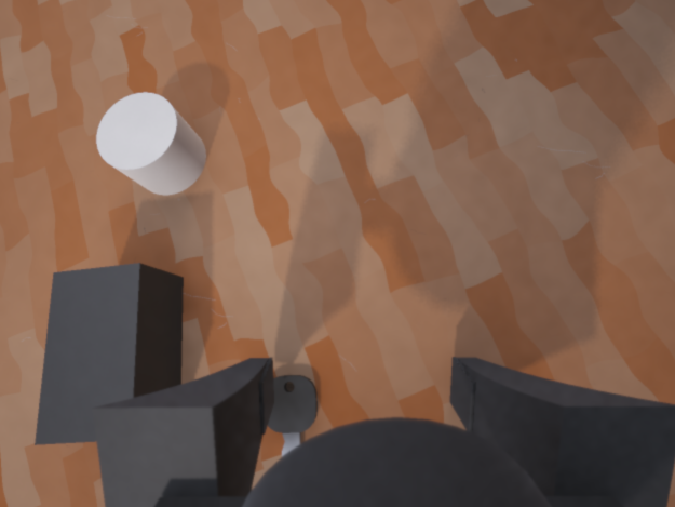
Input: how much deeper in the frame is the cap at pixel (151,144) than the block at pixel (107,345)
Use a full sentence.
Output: With the block at pixel (107,345) set to zero depth, the cap at pixel (151,144) sits at 0.9 inches.
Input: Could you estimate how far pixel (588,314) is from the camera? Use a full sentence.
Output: The estimated depth of pixel (588,314) from the camera is 5.0 inches.
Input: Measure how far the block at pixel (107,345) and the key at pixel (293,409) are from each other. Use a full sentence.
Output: Measured point to point, the block at pixel (107,345) and the key at pixel (293,409) are 2.7 inches apart.
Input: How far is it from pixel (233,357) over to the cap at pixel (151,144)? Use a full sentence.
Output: distance from pixel (233,357) to the cap at pixel (151,144) is roughly 3.6 inches
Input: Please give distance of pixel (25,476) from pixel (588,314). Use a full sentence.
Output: The distance from pixel (25,476) to pixel (588,314) is 9.0 inches.
